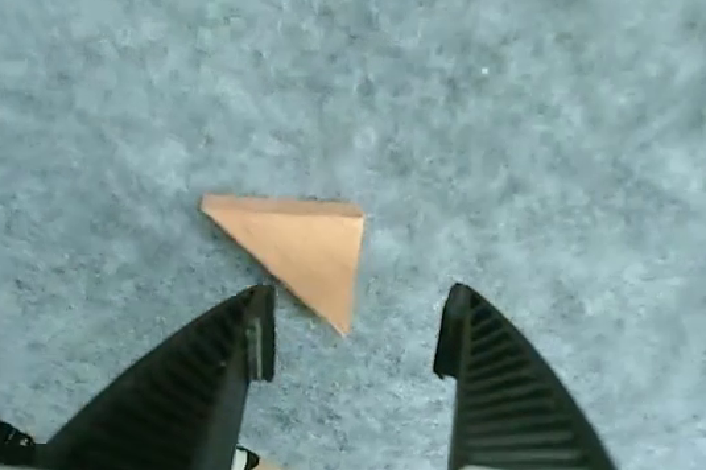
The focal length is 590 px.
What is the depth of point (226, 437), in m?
0.095
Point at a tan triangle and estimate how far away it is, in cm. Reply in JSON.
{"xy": [293, 244], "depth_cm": 13.0}
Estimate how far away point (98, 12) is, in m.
0.117
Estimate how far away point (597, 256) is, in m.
0.140
